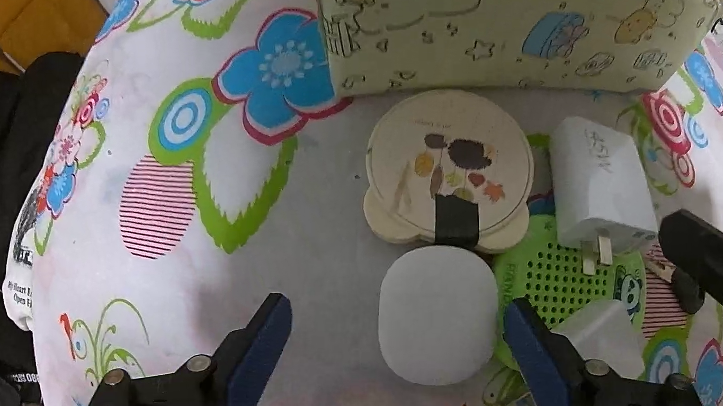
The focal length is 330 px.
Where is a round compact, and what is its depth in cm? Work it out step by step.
Position in the image: (438, 298)
Edges: (378, 315), (496, 315)
Size in pixels = 496 - 378 = 118 px
Actual size: about 4.4 cm
Distance = focal length * actual size / size in pixels = 330 * 4.4 / 118 = 12.3 cm
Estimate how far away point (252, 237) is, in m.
0.136
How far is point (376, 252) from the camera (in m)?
0.137
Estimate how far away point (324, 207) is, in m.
0.141
